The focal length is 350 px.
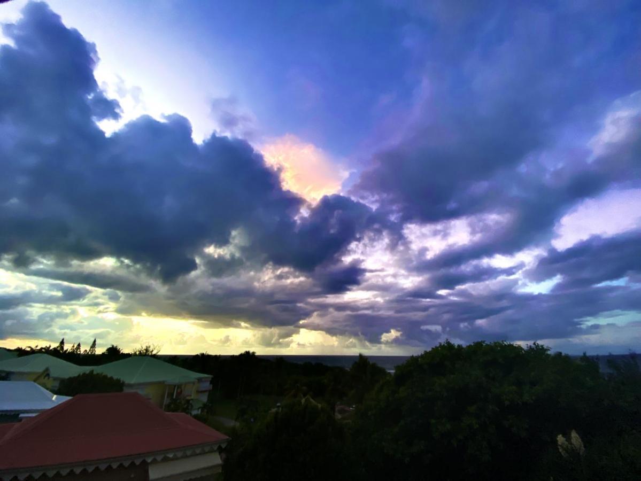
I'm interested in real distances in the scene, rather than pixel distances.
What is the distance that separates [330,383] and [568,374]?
1596 inches

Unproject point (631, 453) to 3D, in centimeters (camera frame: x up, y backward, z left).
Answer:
(-418, -680, -610)

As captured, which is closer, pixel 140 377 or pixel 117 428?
pixel 117 428

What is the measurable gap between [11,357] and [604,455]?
4977cm

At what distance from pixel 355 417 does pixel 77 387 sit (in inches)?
668

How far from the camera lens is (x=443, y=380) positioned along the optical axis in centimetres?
1037

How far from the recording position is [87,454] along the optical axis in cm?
491

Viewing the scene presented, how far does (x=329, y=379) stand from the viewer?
48.3m

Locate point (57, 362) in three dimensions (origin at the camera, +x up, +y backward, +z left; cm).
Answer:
(-1109, -3156, 2398)

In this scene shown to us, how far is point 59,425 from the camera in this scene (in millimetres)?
5227

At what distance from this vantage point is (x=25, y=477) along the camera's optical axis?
176 inches

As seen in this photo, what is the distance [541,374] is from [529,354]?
4.23ft

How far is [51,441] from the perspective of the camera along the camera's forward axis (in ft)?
16.3

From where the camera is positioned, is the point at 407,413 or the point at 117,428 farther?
the point at 407,413

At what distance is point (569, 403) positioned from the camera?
9.22m

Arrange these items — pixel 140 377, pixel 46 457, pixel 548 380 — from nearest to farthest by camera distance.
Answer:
pixel 46 457
pixel 548 380
pixel 140 377

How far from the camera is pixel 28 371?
28.6m

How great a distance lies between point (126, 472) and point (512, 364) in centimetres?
1104

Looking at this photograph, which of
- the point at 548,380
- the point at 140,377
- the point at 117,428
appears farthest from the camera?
the point at 140,377

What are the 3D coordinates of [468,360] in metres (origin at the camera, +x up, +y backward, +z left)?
(-4.06, -11.71, -5.01)

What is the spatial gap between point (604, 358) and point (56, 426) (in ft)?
48.3

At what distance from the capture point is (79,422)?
5.37m

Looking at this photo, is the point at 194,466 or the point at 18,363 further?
the point at 18,363
